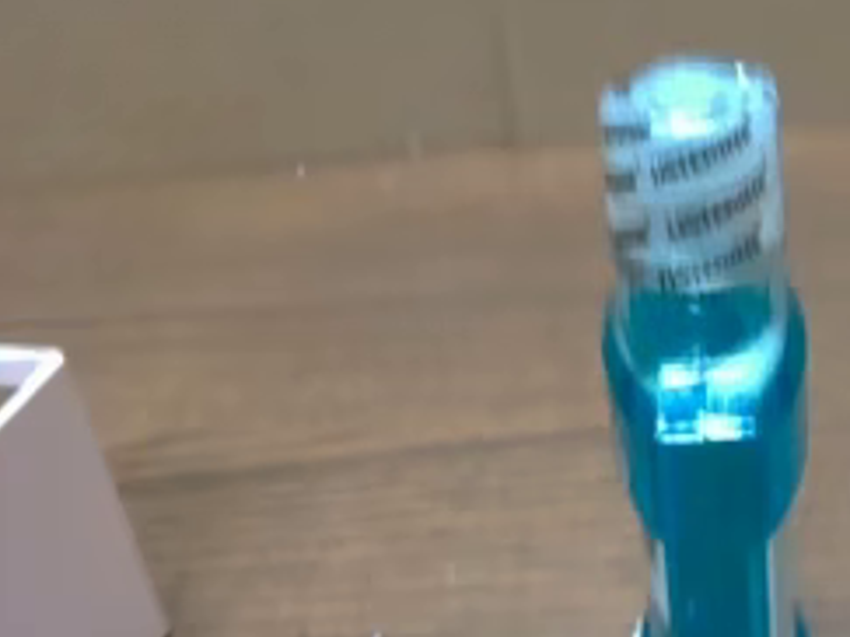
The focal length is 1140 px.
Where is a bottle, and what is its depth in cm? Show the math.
Pixel: (704, 348)
Edge pixels: (627, 469), (802, 464)
Apparent size = sqrt((802 - 627)^2 + (469 - 464)^2) = 175 px
Actual size ≈ 3.1 cm
Depth = focal length * actual size / apparent size = 1140 * 3.1 / 175 = 20.2 cm
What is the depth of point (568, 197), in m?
0.564
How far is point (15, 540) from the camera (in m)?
0.276
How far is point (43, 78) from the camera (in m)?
0.648
